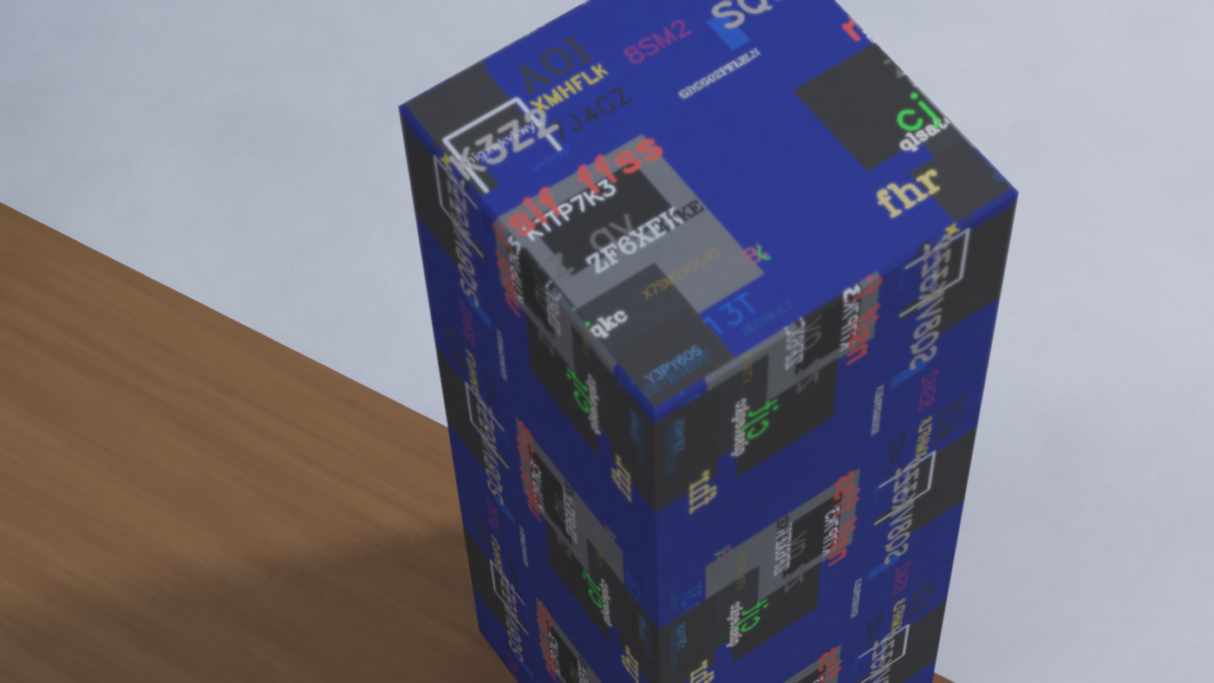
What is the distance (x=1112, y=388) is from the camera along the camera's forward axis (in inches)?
24.99

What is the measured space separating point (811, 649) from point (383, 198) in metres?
0.20

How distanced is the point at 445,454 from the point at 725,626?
15.6 cm

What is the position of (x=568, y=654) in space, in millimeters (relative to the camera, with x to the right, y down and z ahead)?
(-8, 62, 539)

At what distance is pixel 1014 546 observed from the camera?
61.4cm

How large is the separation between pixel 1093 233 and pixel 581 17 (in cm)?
24.6

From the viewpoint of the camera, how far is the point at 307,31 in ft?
2.29

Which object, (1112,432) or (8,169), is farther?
(8,169)

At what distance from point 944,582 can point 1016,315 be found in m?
0.12

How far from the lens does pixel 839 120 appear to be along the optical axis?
1.424 feet

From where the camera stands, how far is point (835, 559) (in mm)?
495

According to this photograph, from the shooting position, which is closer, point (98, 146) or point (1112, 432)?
point (1112, 432)

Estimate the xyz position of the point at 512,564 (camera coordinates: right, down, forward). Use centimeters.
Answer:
(-1.9, 4.4, 54.0)

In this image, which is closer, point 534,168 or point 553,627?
point 534,168

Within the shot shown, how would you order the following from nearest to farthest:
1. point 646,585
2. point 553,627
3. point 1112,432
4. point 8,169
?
point 646,585 < point 553,627 < point 1112,432 < point 8,169

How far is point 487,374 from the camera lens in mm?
479

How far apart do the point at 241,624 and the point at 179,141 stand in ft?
0.45

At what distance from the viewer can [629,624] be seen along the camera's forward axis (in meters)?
0.48

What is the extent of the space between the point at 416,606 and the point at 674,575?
163mm

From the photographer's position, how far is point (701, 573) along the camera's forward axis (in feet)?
1.52

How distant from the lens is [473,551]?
0.57 meters

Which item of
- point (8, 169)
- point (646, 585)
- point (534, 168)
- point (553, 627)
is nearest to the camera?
point (534, 168)

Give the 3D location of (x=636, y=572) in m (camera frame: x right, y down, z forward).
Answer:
(0.005, 0.039, 0.462)
